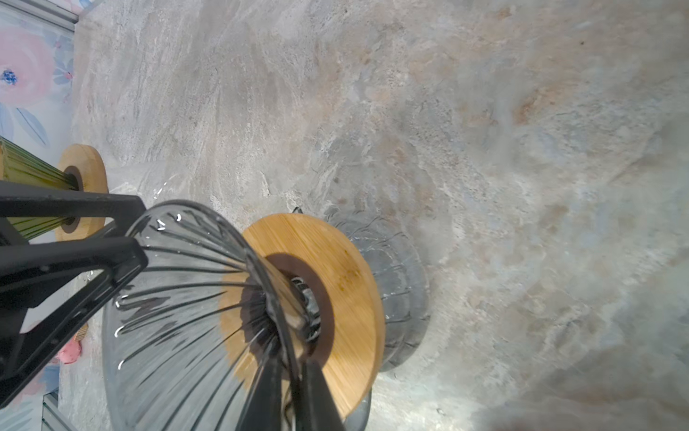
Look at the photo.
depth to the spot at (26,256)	3.8 inches.
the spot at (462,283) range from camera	9.1 inches.
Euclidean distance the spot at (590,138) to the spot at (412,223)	4.3 inches.
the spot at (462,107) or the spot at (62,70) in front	The spot at (462,107).
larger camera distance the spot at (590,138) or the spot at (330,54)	The spot at (330,54).
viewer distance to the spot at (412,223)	9.7 inches.
